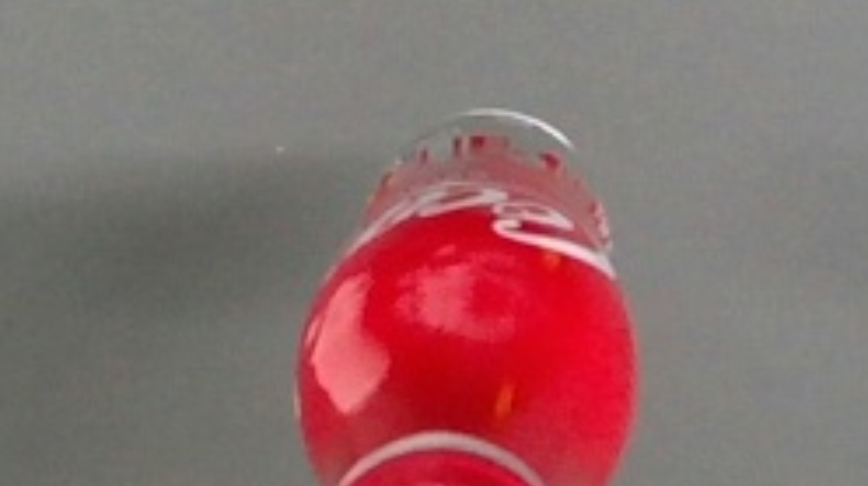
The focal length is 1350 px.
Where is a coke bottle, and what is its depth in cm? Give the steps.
Position in the image: (470, 347)
Edges: (305, 438), (623, 442)
Size in the image = √((623 - 305)² + (442 - 438)²) = 318 px
Actual size ≈ 4.5 cm
Depth = focal length × actual size / size in the image = 1350 × 4.5 / 318 = 19.1 cm
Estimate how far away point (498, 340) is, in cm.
18.2
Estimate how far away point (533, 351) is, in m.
0.182
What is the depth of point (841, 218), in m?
0.526
